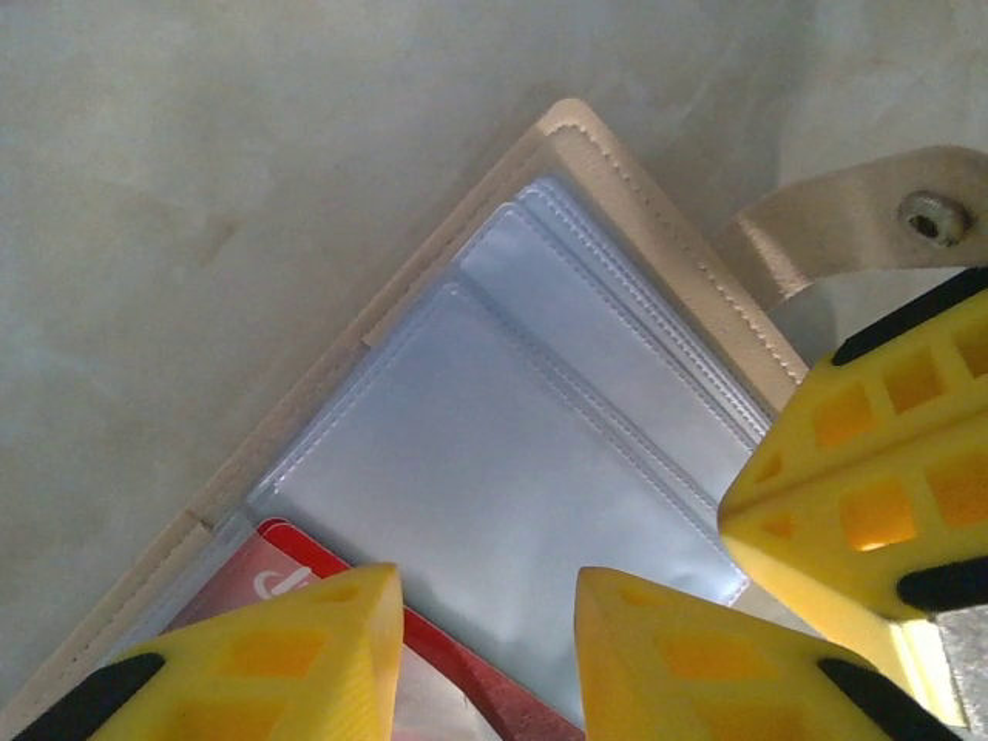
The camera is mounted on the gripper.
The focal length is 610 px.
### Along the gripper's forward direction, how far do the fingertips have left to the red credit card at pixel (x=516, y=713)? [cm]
That'd be 1.1 cm.

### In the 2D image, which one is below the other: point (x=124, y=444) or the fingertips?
In the 2D image, the fingertips are below point (x=124, y=444).

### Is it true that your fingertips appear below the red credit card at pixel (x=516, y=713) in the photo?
No.

